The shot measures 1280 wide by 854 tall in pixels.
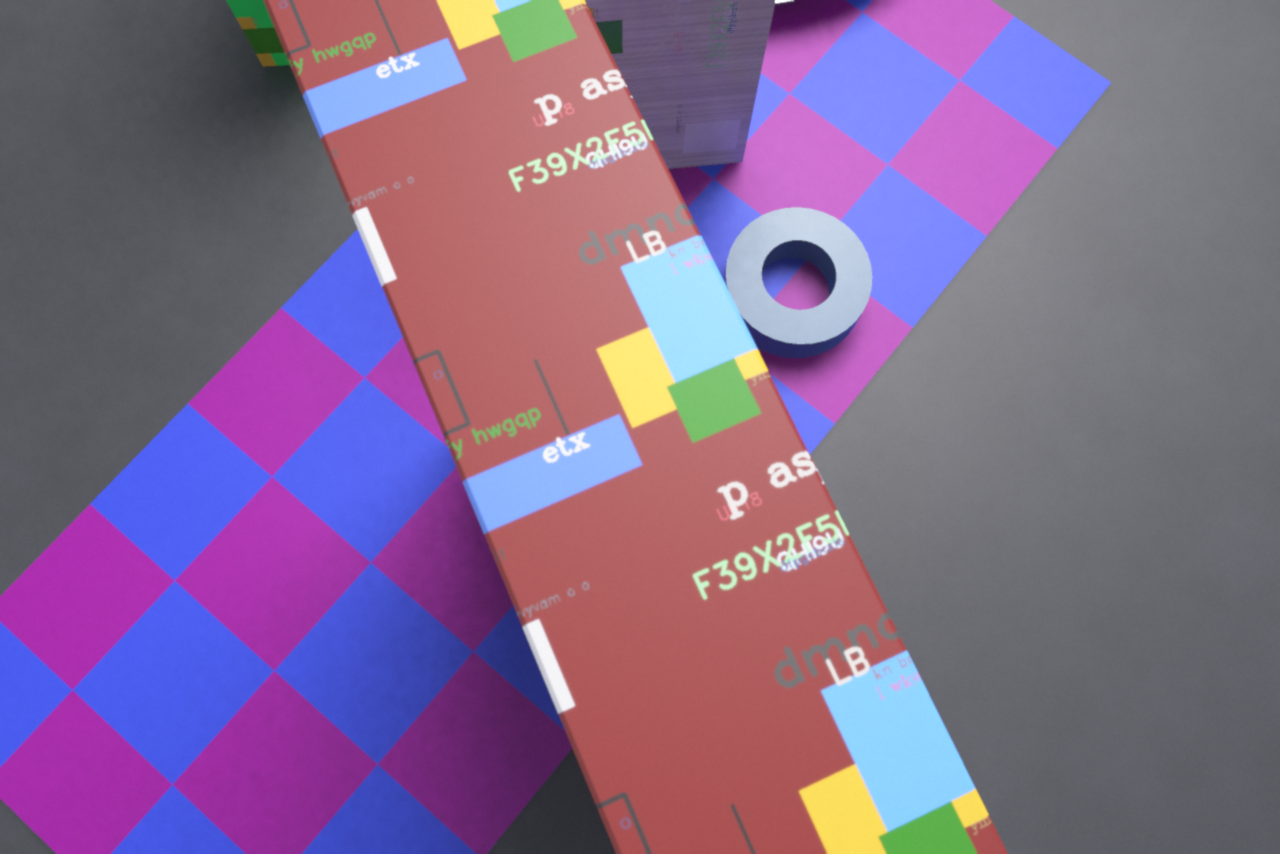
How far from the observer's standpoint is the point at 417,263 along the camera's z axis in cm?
18.5

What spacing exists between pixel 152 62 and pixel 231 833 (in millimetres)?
346

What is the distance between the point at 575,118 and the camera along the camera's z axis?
192 mm

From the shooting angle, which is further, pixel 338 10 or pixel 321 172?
pixel 321 172

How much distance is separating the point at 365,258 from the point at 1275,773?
43.4 centimetres

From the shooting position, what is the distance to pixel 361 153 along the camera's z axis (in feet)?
0.62

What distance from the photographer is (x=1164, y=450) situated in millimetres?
478

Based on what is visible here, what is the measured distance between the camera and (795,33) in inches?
20.76

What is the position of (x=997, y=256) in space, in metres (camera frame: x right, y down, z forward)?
(0.160, -0.076, 0.500)

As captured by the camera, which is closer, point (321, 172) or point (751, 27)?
point (751, 27)

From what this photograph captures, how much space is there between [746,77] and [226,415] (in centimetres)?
25.8

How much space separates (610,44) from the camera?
16.15 inches

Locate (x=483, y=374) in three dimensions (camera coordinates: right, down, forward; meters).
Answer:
(-0.025, -0.008, 0.180)

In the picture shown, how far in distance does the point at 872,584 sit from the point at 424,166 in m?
0.10

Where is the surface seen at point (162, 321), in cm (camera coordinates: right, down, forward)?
(-20.9, -4.6, 48.8)

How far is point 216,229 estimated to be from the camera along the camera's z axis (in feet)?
1.64

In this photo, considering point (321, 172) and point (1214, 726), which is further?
point (321, 172)

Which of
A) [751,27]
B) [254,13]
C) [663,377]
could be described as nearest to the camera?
[663,377]

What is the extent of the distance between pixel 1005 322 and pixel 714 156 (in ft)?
0.49

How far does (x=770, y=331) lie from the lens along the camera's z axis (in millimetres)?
469

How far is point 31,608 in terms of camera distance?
1.493 feet

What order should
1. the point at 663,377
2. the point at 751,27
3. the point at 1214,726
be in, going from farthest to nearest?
1. the point at 1214,726
2. the point at 751,27
3. the point at 663,377

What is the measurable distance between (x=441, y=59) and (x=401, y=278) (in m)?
0.04
